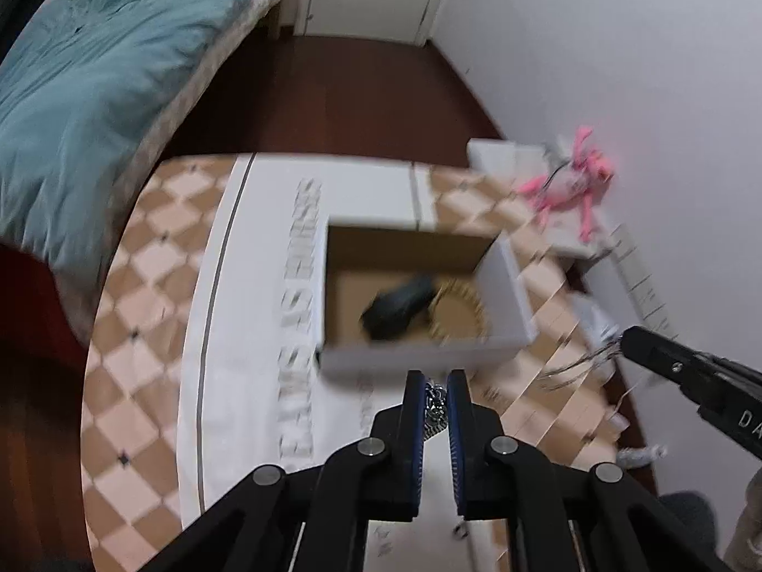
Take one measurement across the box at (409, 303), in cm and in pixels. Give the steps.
Actual span ~ 20.0 cm
Endpoints: (320, 298), (530, 310)
Span in pixels = sqrt((530 - 320)**2 + (310 - 298)**2) = 210 px
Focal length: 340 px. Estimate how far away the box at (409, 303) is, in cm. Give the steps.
Depth = focal length * actual span / span in pixels = 340 * 20.0 / 210 = 32.4 cm
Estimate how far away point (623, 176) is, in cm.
81.6
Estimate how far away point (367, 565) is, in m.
0.206
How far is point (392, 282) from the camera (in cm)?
35.4
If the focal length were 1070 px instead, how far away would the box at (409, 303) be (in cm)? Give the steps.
Depth = focal length * actual span / span in pixels = 1070 * 20.0 / 210 = 101.9 cm
